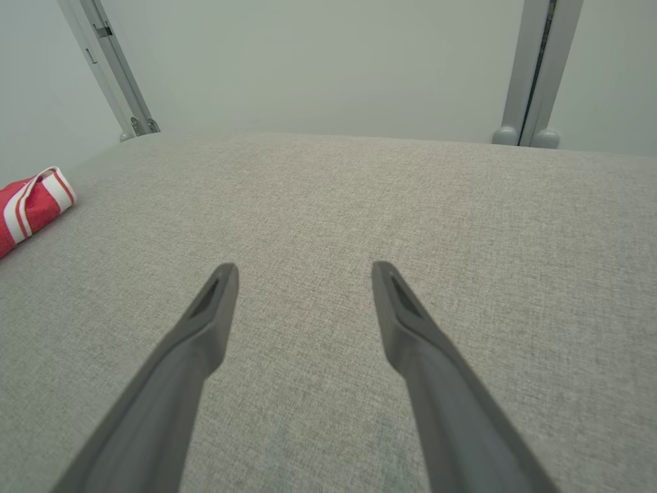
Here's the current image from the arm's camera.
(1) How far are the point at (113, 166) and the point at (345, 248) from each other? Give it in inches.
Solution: Approximately 14.9 inches.
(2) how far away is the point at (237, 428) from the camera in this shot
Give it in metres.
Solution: Approximately 0.162 metres.
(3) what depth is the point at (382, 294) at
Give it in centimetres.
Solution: Approximately 10.0 centimetres.
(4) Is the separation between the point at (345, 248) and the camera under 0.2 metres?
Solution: No.
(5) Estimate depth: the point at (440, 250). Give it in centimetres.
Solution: Approximately 23.3 centimetres.
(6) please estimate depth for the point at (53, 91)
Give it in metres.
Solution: Approximately 0.714 metres.
